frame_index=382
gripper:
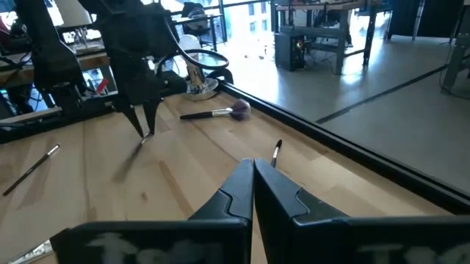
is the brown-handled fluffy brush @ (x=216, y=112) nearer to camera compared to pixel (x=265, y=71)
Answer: yep
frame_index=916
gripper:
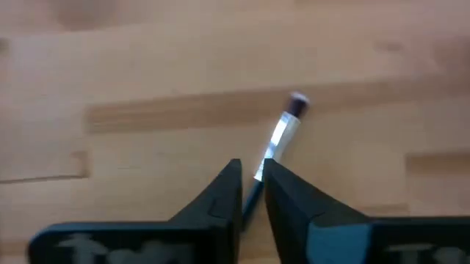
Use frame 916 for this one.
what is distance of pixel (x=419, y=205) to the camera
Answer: 0.13 meters
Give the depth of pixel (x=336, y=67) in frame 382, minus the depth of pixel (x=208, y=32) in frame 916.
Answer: 3.06 meters
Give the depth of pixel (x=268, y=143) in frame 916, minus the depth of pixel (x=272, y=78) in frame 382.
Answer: -3.20 meters
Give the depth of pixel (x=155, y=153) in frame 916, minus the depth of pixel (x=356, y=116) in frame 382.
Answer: -2.02 meters
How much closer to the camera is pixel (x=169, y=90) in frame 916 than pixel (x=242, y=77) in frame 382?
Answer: 3.42 meters
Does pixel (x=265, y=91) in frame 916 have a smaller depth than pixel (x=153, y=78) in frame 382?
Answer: yep
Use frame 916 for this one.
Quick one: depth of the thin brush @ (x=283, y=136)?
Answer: 0.14 meters
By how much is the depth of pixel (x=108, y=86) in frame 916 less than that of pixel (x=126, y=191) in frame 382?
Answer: 0.20 meters
